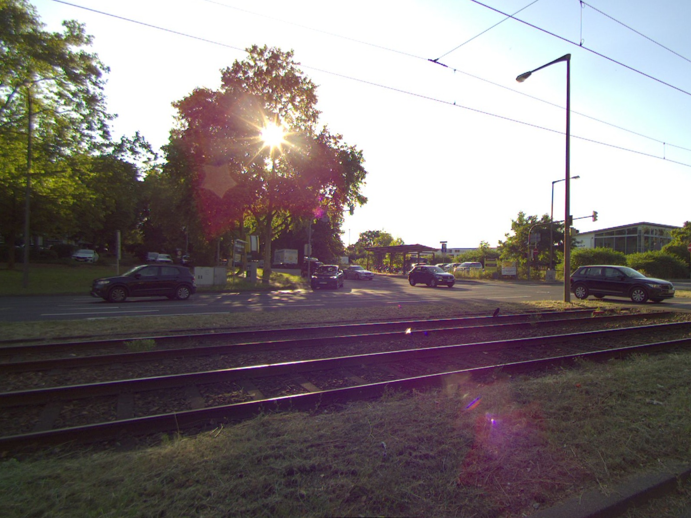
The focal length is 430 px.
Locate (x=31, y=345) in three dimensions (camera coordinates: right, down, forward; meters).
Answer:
(-5.39, 1.44, 7.64)

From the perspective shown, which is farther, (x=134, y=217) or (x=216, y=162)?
(x=134, y=217)

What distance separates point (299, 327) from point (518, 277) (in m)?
35.7

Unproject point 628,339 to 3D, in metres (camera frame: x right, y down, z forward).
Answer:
(6.01, 1.65, 8.71)

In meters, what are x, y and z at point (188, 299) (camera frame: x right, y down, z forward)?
(-6.36, 1.60, 17.74)

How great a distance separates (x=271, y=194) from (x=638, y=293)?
28765 millimetres

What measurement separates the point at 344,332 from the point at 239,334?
7.56 ft

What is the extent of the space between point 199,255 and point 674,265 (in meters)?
63.3

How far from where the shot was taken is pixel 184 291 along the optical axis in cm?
1967

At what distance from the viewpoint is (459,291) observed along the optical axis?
23495 millimetres

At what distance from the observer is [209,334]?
29.4 ft

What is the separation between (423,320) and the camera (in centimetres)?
1136

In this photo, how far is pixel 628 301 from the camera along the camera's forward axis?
659 inches

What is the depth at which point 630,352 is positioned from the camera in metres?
6.54

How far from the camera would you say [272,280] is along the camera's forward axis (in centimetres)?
3237

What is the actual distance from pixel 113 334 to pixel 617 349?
959 cm

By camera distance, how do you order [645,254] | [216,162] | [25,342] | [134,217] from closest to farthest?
1. [25,342]
2. [216,162]
3. [645,254]
4. [134,217]

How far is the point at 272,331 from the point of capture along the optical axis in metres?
9.53

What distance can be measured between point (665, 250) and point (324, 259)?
175ft

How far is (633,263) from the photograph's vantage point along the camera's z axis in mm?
56003

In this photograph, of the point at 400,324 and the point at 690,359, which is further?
the point at 400,324

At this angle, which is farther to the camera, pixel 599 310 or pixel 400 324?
pixel 599 310

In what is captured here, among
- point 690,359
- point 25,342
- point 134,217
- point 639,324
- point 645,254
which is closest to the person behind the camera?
point 690,359
